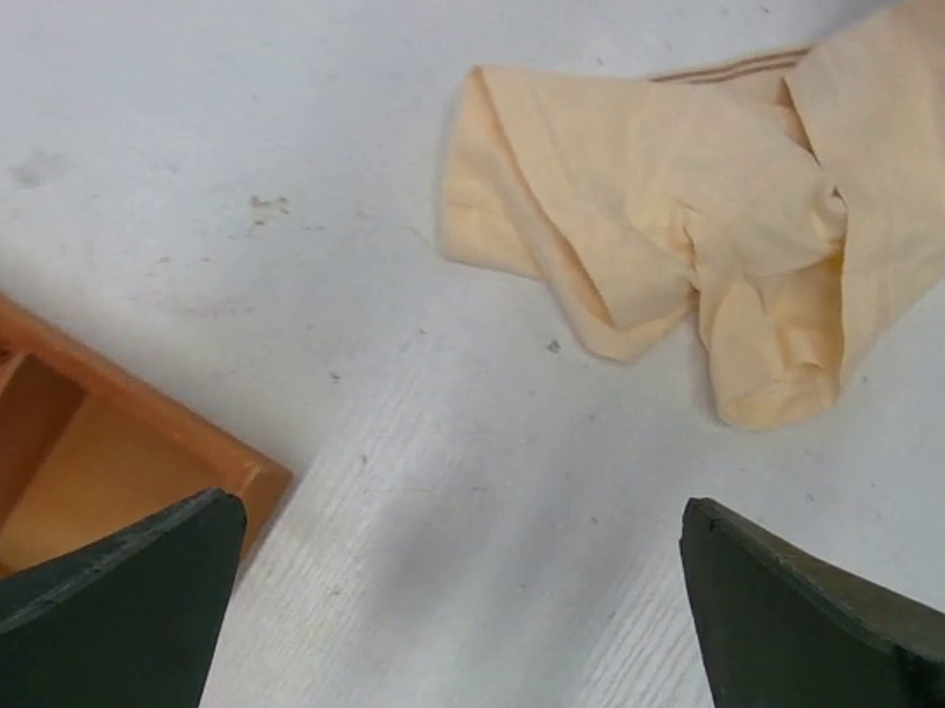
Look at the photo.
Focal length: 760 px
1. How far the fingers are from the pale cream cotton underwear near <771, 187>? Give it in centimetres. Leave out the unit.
19.7
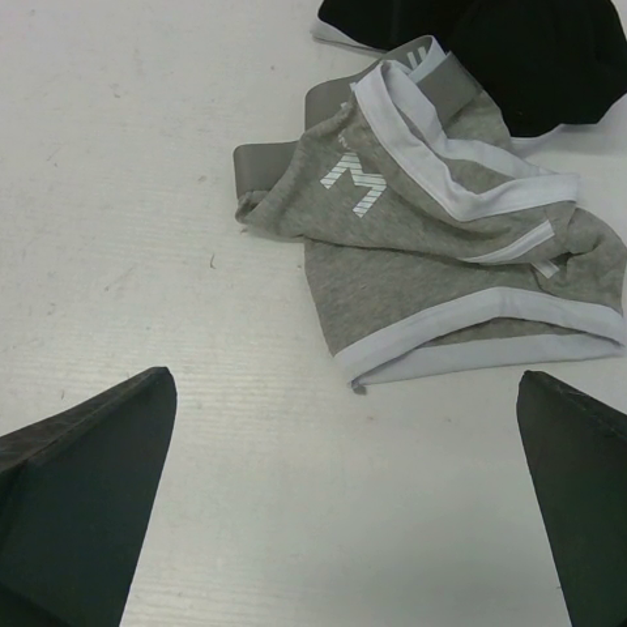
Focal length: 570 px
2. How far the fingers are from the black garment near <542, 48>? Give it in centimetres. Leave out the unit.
27.5
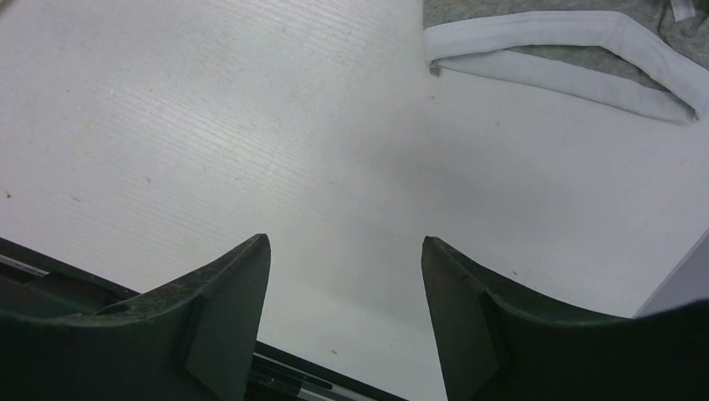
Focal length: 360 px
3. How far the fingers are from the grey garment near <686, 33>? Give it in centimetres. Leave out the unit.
23.3
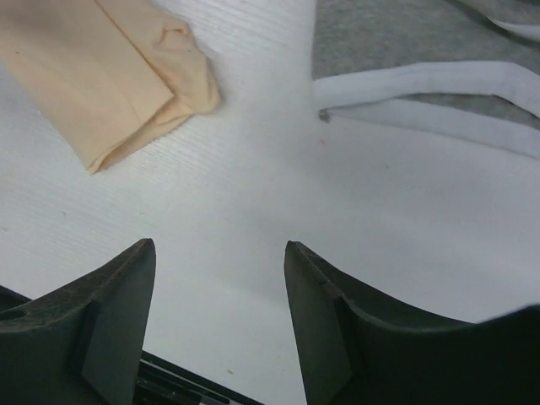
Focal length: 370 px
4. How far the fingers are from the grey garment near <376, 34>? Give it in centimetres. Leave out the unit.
16.0
